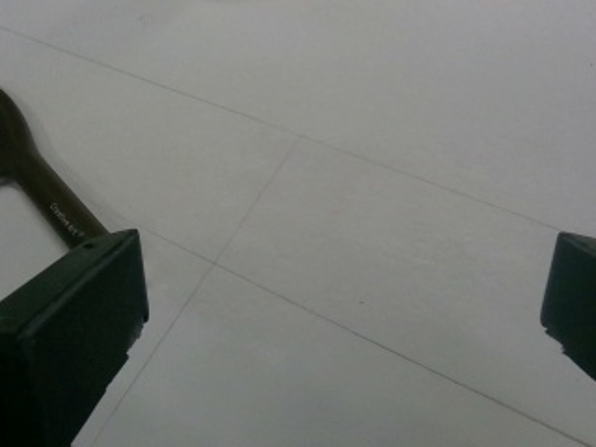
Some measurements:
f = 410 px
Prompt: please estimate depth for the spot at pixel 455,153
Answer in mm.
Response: 229 millimeters

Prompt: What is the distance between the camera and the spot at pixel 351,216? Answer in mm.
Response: 212 millimeters

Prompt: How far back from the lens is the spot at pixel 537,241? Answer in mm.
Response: 199 millimeters

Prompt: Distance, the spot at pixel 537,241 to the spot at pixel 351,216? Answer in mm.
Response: 93 millimeters

